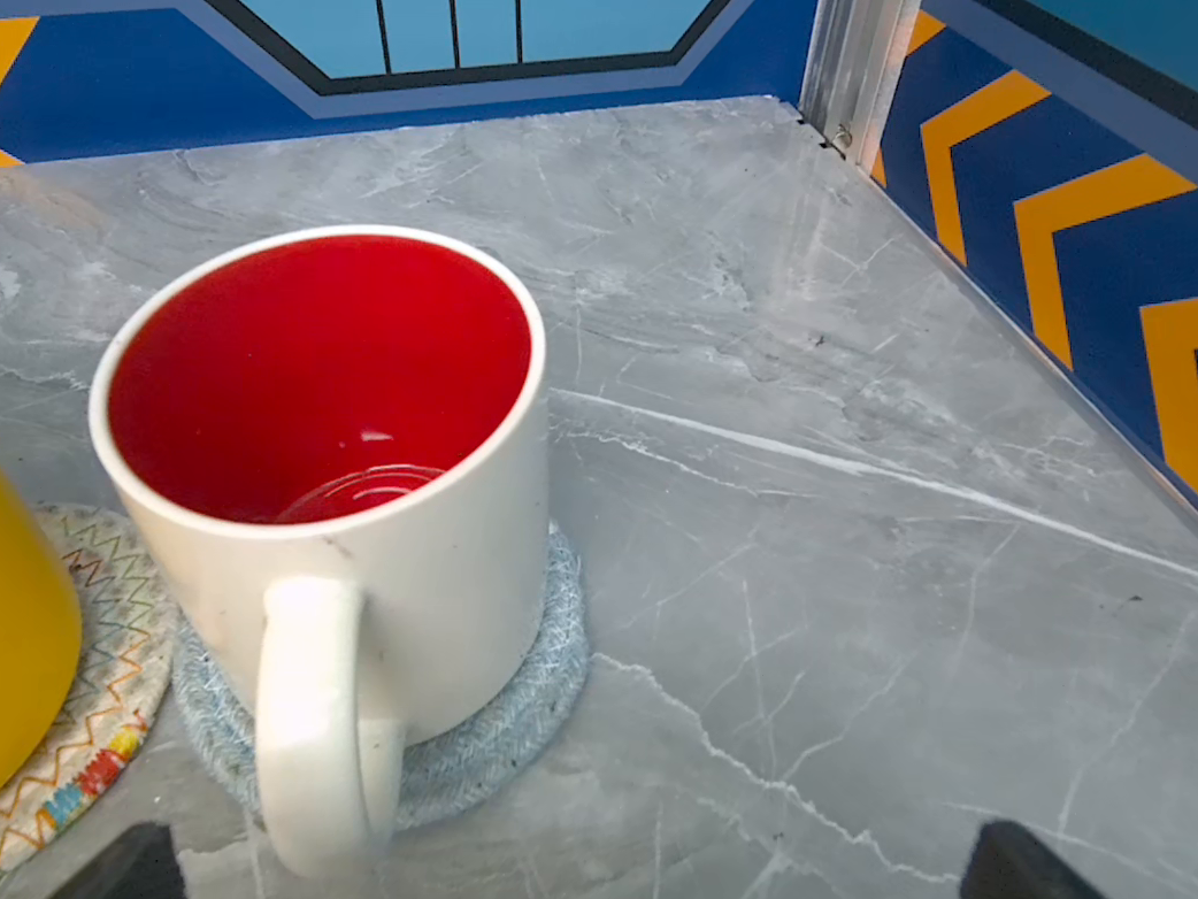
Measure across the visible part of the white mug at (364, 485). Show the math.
True size ≈ 10.9 cm
Endpoints: (255, 243), (468, 715)
Size in the image = √((468 − 255)² + (715 − 243)²) = 518 px
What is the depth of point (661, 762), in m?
0.186
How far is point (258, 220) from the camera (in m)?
0.347
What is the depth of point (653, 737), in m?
0.191
